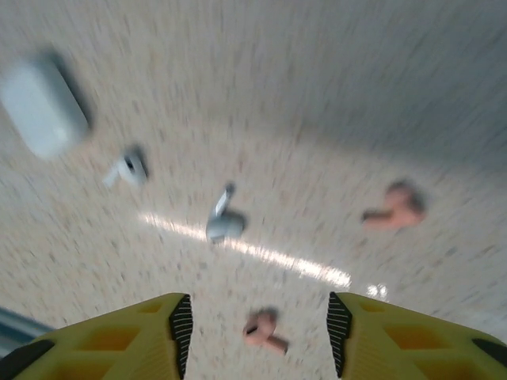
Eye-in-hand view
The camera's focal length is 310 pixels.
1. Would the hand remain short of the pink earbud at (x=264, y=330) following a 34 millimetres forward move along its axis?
yes
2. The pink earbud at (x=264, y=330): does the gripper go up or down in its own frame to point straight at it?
down
